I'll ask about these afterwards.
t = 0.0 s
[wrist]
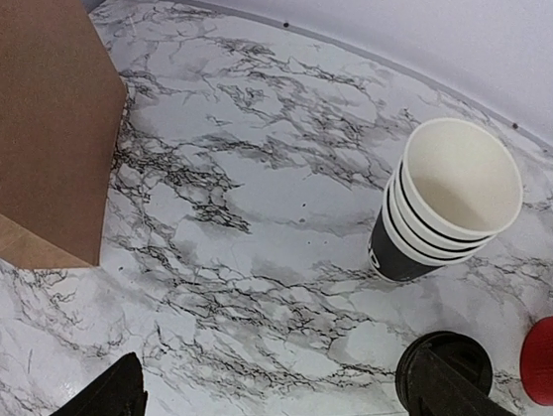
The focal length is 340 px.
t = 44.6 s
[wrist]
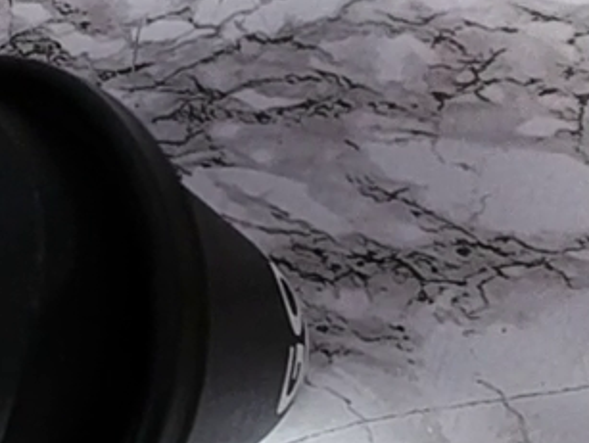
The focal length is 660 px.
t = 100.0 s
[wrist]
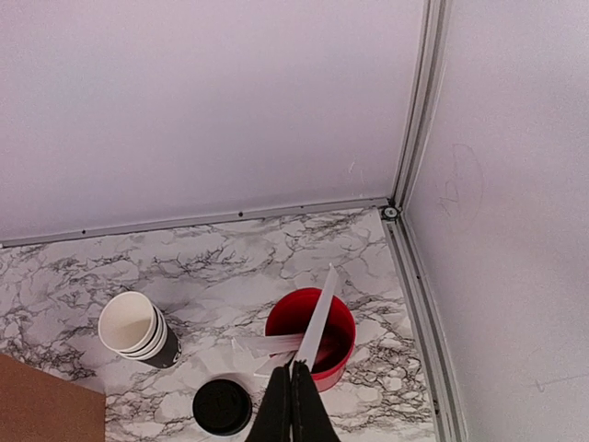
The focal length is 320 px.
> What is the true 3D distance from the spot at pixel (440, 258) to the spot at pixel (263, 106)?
about 39.9 centimeters
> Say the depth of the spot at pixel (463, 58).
about 34.7 centimeters
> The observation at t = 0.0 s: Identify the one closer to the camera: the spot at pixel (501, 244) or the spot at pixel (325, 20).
the spot at pixel (501, 244)
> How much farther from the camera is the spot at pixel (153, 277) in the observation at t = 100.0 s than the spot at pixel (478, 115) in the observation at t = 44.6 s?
39.4 centimeters
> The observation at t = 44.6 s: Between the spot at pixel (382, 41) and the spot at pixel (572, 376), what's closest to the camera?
the spot at pixel (572, 376)
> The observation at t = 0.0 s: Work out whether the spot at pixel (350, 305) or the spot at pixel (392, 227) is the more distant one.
the spot at pixel (350, 305)
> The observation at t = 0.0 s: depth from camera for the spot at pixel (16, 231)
about 23.2 centimeters
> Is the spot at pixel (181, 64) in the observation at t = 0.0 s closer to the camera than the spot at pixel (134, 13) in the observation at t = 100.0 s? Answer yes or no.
no
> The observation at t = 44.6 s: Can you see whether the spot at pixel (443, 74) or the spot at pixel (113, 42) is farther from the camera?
the spot at pixel (113, 42)
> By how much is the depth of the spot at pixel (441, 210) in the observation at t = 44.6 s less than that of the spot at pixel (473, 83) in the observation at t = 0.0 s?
25.6 centimeters
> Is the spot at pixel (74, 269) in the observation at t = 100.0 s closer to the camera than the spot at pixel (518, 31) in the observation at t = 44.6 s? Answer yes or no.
no
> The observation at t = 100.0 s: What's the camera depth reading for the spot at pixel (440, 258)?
about 51.5 centimeters
